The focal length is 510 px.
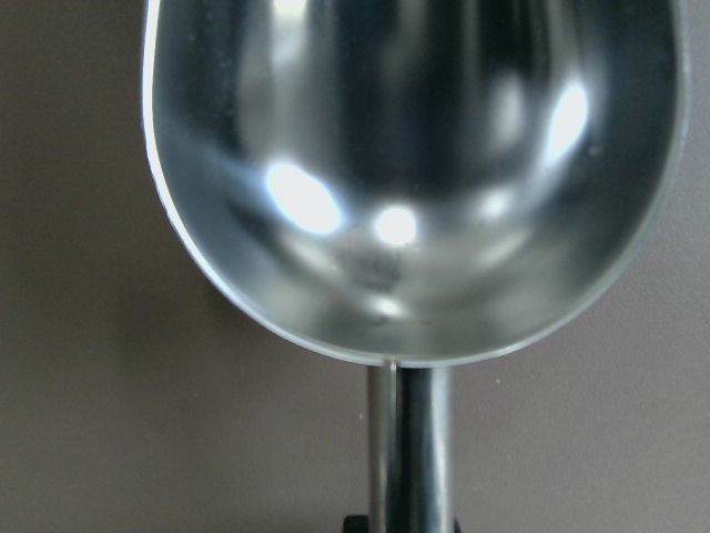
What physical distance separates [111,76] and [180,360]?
3.27 inches

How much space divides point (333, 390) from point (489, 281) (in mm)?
64

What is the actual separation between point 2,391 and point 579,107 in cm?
17.9

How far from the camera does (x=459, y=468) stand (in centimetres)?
16.3

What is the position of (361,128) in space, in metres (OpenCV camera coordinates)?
(0.001, -0.034, 0.129)

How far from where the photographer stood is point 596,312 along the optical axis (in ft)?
0.514

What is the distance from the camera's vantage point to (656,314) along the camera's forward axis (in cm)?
15.7

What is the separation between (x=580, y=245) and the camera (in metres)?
0.115

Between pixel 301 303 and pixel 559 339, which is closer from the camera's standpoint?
pixel 301 303

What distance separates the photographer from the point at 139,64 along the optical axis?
0.462ft

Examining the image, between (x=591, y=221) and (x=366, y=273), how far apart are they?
52mm

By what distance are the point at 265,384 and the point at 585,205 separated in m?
0.102

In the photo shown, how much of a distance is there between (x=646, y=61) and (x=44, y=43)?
0.501 feet

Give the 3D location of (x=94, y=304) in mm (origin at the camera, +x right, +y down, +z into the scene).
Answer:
(-77, 12, 151)

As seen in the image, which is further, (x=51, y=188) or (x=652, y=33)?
(x=51, y=188)

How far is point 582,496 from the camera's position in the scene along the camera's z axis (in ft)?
0.544

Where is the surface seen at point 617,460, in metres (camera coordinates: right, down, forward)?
(0.084, 0.063, 0.164)

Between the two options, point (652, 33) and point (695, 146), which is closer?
point (652, 33)

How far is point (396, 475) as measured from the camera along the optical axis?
0.099 m

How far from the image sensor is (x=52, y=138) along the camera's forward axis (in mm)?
143

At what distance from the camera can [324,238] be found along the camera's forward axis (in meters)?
0.124
